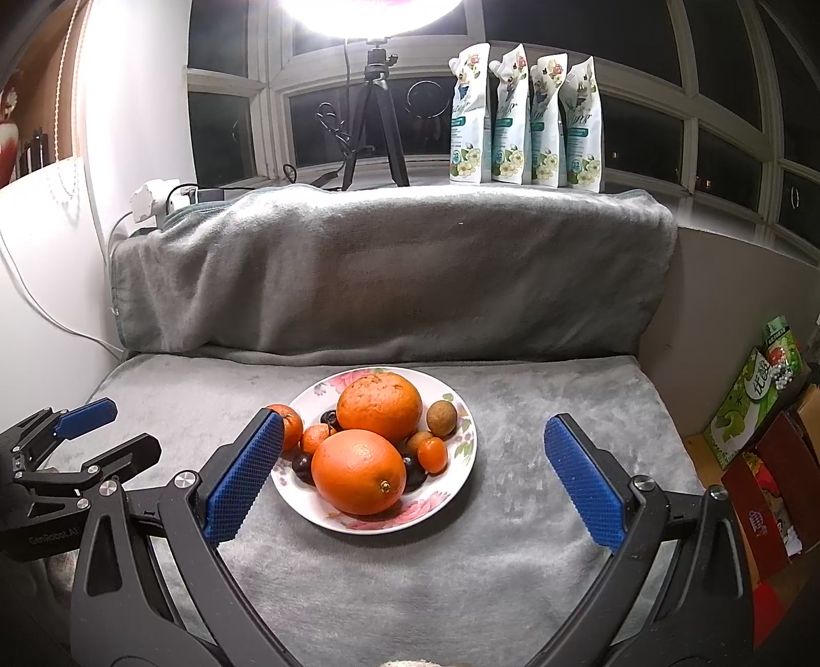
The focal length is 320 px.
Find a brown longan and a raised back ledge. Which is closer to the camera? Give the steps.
Brown longan: pixel (439, 417), depth ≈ 25.5 cm
Raised back ledge: pixel (390, 278), depth ≈ 32.8 cm
Compare the depths: 25.5 < 32.8
Answer: brown longan
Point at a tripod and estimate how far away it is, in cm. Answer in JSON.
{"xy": [389, 125], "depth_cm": 33.5}
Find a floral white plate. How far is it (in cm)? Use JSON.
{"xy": [450, 491], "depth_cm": 20.5}
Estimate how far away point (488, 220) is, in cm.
29.2
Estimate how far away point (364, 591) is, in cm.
15.9
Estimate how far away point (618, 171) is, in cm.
87.5
